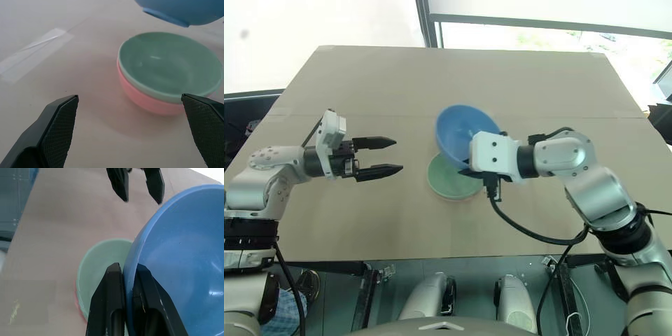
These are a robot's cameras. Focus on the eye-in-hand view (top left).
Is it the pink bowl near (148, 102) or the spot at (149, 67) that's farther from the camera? the spot at (149, 67)
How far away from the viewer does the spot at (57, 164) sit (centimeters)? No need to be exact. approx. 7 centimeters
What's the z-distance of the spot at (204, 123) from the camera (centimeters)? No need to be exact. approx. 7 centimeters
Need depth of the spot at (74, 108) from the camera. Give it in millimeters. approx. 95 millimeters
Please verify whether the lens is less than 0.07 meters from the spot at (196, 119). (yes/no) no
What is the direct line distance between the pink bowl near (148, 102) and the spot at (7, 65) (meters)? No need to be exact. approx. 0.24 meters
